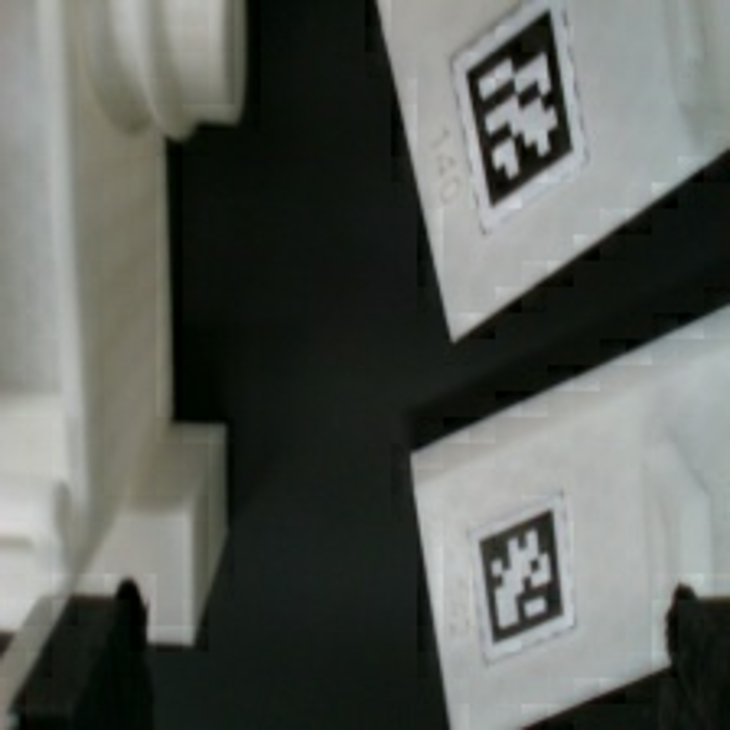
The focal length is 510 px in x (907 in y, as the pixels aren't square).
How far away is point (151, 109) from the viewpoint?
0.095 meters

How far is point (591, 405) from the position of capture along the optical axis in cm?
13.4

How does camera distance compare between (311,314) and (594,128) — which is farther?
(311,314)

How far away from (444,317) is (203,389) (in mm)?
69

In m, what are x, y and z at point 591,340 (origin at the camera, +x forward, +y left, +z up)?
(0.143, -0.061, 0.003)

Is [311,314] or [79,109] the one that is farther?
[311,314]

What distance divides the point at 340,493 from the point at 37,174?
0.093 meters

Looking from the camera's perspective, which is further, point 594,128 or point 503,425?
point 503,425

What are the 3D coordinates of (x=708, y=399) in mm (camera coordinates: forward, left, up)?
(133, -87, -6)

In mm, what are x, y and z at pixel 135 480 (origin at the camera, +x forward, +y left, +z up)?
(124, 56, -16)

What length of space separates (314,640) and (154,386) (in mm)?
66

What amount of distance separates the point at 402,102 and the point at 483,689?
96mm

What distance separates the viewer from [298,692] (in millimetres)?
165

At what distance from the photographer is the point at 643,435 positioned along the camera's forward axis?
13.5cm

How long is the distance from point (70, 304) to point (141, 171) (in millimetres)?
33

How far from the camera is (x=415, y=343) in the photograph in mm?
143

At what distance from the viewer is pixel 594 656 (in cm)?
14.7

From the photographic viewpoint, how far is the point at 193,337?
0.142 meters

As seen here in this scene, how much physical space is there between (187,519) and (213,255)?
0.135ft

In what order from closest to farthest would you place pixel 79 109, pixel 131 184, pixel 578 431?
pixel 79 109 < pixel 131 184 < pixel 578 431

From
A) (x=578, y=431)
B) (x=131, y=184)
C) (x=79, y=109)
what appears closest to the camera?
(x=79, y=109)

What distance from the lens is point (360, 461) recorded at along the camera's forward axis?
150mm

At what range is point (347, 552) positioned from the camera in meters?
0.155
